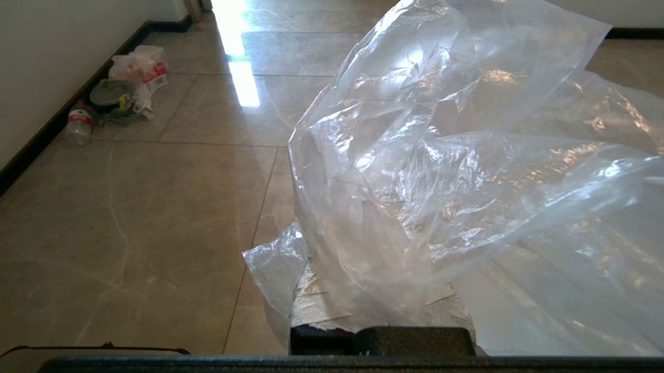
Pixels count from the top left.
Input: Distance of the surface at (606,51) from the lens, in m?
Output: 1.362 meters
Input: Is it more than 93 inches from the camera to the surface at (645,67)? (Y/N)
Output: N
